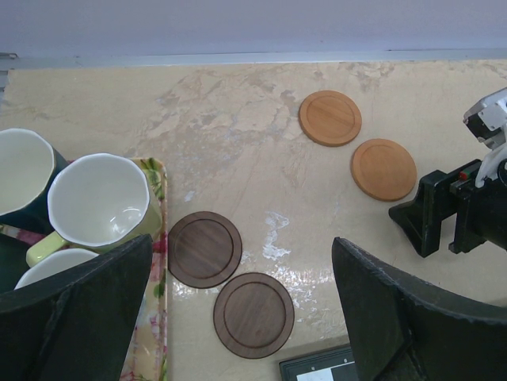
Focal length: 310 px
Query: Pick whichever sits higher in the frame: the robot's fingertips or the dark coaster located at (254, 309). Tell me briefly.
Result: The robot's fingertips are higher in the frame.
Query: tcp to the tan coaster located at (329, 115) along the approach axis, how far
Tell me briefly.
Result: About 29.2 cm, forward only.
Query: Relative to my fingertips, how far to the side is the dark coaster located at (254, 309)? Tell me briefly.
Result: Something like 0.4 cm right.
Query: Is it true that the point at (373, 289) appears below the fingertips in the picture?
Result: Yes.
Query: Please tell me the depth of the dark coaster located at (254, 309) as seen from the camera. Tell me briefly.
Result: I'd estimate 34.3 cm.
